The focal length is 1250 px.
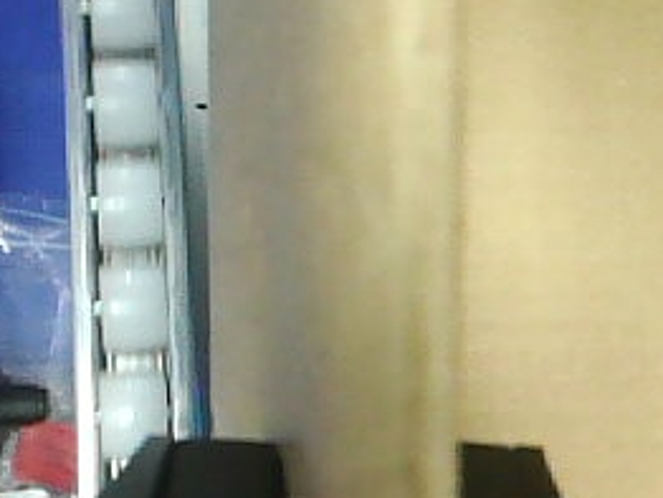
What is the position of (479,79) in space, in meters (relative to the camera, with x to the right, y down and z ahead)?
(0.037, -0.043, 0.316)

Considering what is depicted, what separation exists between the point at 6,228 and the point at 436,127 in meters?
0.816

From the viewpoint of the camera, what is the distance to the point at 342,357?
0.091 metres

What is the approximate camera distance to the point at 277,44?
0.361ft

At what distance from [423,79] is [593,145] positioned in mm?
238

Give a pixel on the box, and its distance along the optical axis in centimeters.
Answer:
(626, 211), 31.7 centimeters

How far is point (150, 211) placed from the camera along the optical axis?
1.349ft

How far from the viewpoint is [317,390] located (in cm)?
9.6

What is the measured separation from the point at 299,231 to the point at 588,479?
0.230 metres

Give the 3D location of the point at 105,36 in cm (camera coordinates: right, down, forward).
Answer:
(-7.7, -7.2, 42.3)

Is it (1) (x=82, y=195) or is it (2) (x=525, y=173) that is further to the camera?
(1) (x=82, y=195)

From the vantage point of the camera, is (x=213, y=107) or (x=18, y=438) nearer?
(x=213, y=107)

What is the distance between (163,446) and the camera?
0.113m

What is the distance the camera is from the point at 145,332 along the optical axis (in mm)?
403

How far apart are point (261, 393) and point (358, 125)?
39 millimetres

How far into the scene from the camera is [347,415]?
9.1 centimetres

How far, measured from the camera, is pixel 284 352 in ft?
0.348
